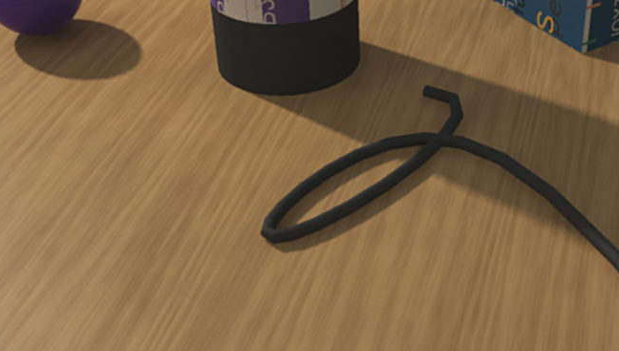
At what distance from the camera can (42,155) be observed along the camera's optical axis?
1.589 feet

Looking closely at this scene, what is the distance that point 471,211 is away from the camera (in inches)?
16.97

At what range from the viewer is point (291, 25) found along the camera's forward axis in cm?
49.5

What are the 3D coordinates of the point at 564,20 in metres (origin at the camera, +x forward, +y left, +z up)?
(0.540, -0.133, 0.081)

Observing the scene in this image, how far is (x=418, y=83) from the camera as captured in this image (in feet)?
1.707

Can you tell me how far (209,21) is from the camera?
23.25 inches

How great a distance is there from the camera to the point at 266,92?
0.518 metres

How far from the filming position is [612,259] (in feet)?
1.296

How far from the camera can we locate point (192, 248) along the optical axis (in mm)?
421

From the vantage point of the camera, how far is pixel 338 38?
0.511 meters

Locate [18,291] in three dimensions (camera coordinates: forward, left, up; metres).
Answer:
(0.405, 0.114, -0.045)

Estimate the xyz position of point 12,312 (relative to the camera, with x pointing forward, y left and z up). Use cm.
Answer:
(39.5, 11.4, -5.2)

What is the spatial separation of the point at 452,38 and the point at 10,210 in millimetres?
251
